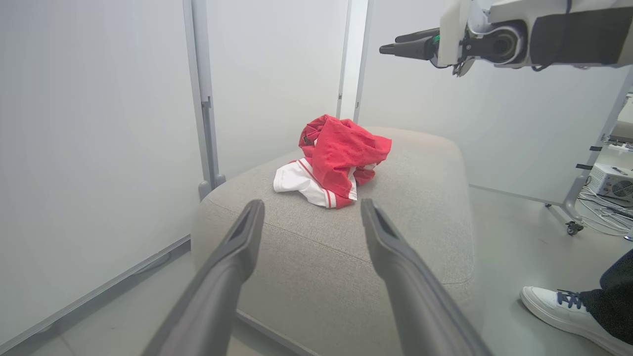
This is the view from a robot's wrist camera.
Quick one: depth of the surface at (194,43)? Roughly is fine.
Looks like 64 cm.
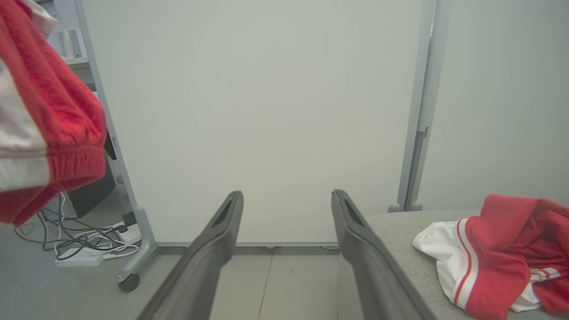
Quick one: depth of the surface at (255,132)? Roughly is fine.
Looks like 69 cm.
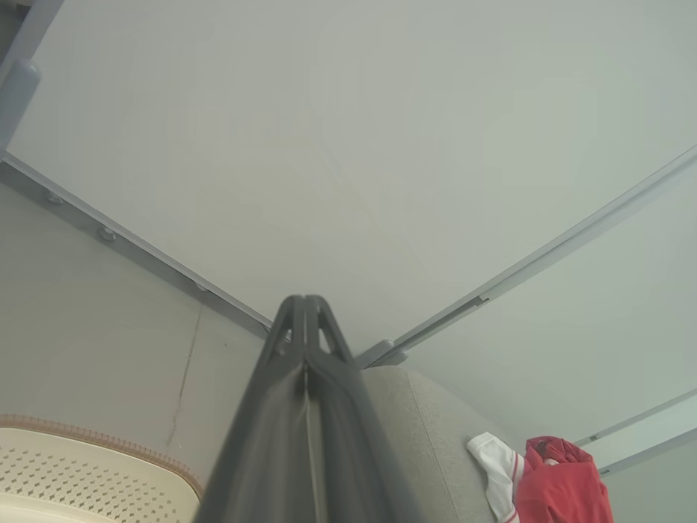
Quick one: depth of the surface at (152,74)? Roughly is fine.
Looks like 51 cm.
